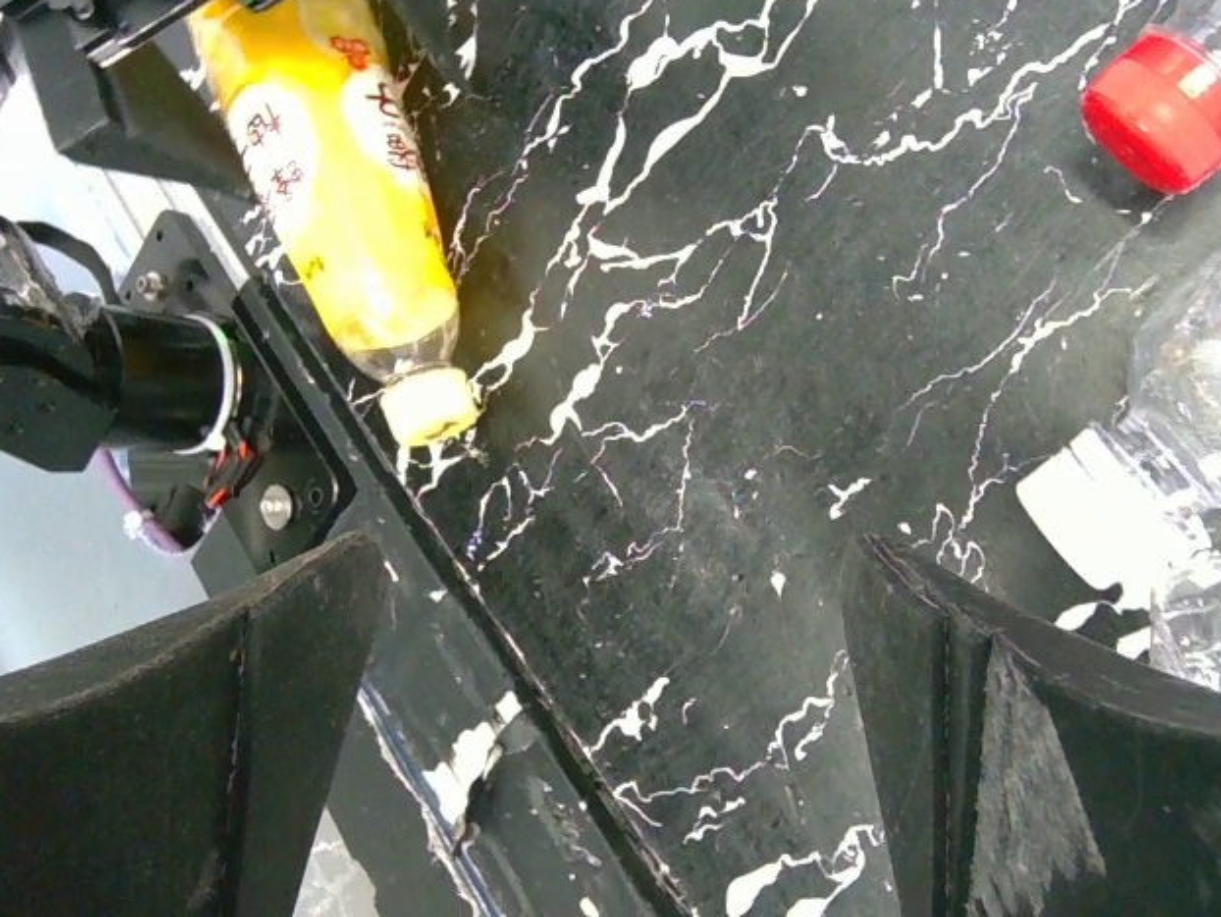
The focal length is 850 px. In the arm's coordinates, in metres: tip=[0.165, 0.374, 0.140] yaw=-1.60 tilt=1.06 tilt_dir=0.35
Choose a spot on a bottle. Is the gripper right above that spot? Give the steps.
Bottle: pixel (303, 83)
Going straight down, the gripper lands at: (845, 535)
Offset right in the picture ≈ -0.174 m
Offset up in the picture ≈ 0.159 m
Picture right, in the arm's axes = (cos(yaw), sin(yaw)) = (cos(-1.60), sin(-1.60)) = (-0.029, -1.000)
Picture up, in the arm's axes = (-sin(yaw), cos(yaw)) = (1.000, -0.029)
Move = offset right × picture right + offset up × picture up = -0.174 × (-0.029, -1.000) + 0.159 × (1.000, -0.029) = (0.164, 0.169) m
Goal = tip + move = (0.165, 0.374) + (0.164, 0.169) = (0.329, 0.543) m
Length of the move = √(0.164² + 0.169²) = 0.235 m
Lined up (within 0.02 m)? 0.235 ≥ 0.02, so no
